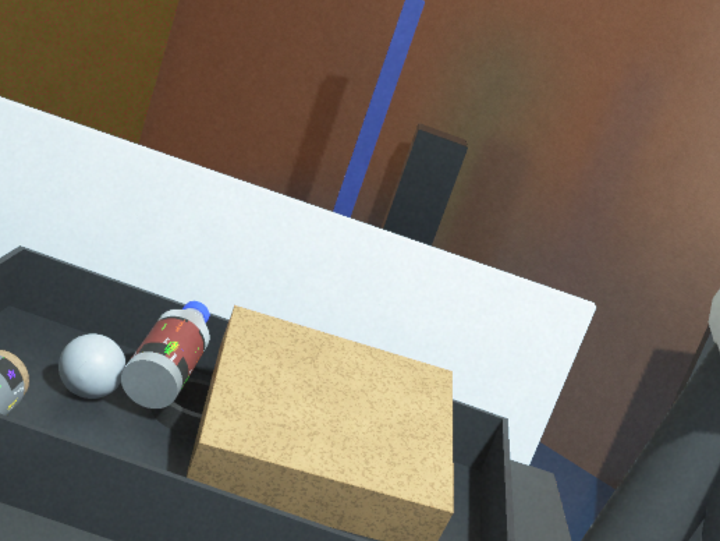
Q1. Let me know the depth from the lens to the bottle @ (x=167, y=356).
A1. 3.9 feet

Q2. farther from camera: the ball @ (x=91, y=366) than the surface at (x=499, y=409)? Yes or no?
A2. No

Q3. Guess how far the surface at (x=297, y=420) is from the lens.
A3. 3.7 feet

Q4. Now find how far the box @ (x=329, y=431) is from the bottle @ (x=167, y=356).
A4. 0.6 feet

